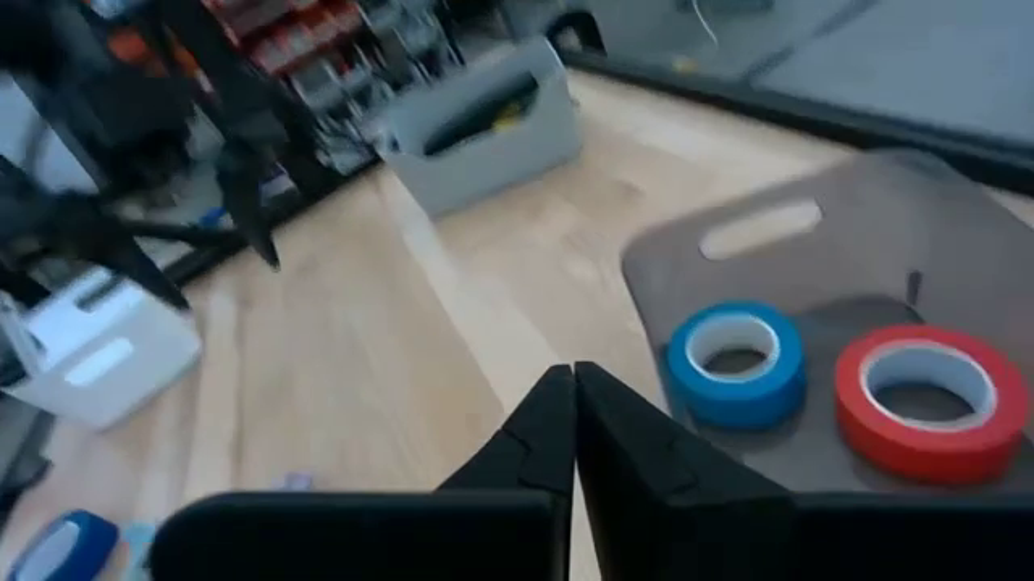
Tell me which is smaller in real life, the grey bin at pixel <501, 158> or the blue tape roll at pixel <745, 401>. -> the blue tape roll
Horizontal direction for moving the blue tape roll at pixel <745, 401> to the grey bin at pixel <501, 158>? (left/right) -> left
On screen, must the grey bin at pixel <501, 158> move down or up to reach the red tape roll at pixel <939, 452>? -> down
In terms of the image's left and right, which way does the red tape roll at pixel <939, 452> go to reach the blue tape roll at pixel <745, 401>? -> left
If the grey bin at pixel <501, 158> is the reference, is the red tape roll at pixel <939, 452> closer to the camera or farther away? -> closer
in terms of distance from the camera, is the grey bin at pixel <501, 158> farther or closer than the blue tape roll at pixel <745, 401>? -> farther
